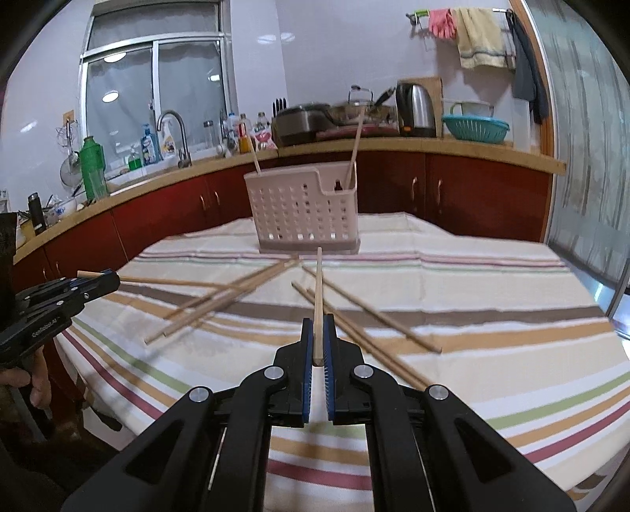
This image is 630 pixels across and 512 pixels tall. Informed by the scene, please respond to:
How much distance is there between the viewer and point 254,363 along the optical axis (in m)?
0.217

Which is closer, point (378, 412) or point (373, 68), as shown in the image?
point (378, 412)

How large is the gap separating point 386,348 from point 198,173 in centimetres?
90.6

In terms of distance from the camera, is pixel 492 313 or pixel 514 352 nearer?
pixel 514 352

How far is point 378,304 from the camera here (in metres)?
0.273

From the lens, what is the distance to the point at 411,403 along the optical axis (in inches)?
2.75

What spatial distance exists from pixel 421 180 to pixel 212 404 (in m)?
0.723

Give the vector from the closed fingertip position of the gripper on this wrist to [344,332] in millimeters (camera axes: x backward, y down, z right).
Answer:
(-114, 32, 29)

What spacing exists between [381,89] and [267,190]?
1.170 metres

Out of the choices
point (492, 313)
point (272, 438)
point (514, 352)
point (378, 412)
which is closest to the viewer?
point (378, 412)

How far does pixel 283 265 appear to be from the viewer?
387 millimetres

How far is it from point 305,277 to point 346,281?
0.198 ft

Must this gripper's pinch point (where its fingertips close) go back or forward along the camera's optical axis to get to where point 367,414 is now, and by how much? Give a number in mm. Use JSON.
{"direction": "back", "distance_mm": 63}

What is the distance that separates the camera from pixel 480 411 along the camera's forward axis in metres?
0.131

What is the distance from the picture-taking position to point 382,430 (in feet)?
0.176

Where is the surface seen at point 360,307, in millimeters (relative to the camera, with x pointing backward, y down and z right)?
(-274, 48, 51)

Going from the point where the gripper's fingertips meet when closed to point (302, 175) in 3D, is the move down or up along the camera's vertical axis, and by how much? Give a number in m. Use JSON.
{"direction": "up", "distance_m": 0.172}

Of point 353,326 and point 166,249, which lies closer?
point 353,326

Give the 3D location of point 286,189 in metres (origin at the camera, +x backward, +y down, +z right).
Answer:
(-0.364, -0.119, -0.046)

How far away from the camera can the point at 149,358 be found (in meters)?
0.222

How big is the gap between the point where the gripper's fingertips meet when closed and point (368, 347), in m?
0.108

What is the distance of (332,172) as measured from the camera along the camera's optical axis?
387 millimetres

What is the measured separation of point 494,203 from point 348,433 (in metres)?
0.641

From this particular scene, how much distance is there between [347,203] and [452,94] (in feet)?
3.399

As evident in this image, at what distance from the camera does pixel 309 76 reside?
4.311 ft

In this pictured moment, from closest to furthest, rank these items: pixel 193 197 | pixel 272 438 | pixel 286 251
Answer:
pixel 272 438 → pixel 286 251 → pixel 193 197

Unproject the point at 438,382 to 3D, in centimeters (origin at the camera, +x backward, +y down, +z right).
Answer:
(-16.8, 9.9, 10.3)
